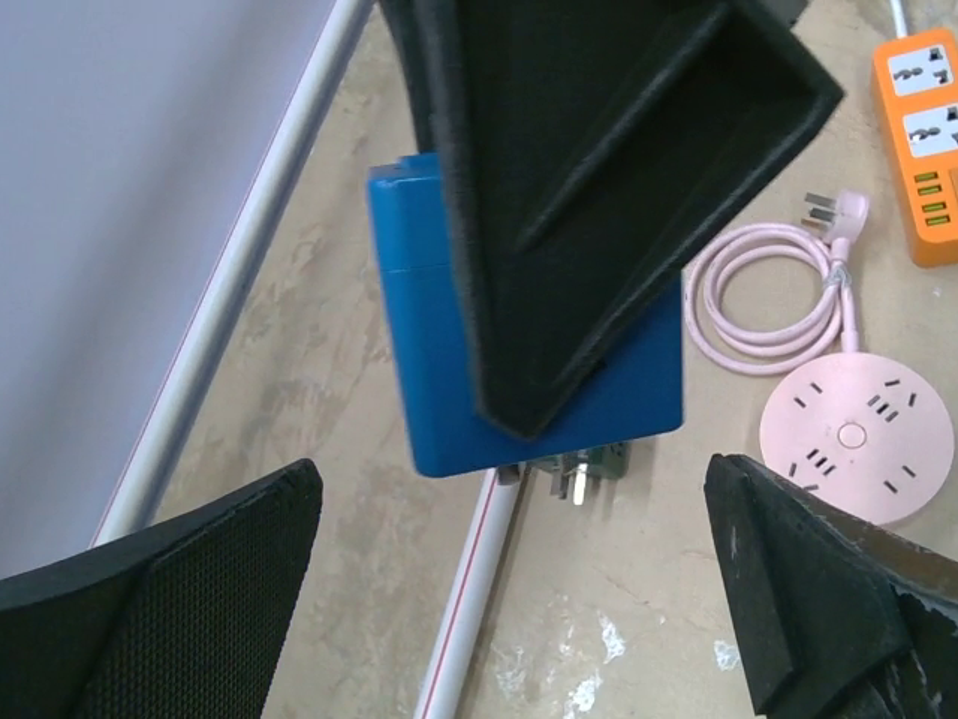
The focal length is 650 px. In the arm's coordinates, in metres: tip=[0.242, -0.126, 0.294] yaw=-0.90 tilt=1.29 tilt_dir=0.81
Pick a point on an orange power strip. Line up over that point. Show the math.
Orange power strip: pixel (951, 193)
Where the gripper would land: (523, 470)
Gap right in the image ≈ 0.153 m
Gap up in the image ≈ 0.212 m
Image right, in the arm's axes = (cos(yaw), sin(yaw)) = (cos(-0.90), sin(-0.90)) = (0.622, -0.783)
Image up, in the arm's axes = (-sin(yaw), cos(yaw)) = (0.783, 0.622)
Move = gap right × image right + gap up × image up = 0.153 × (0.622, -0.783) + 0.212 × (0.783, 0.622) = (0.261, 0.012) m
Target = tip + move = (0.242, -0.126) + (0.261, 0.012) = (0.503, -0.114) m
Length of the move = √(0.261² + 0.012²) = 0.261 m
Already lined up (within 0.02 m)? 0.261 ≥ 0.02, so no
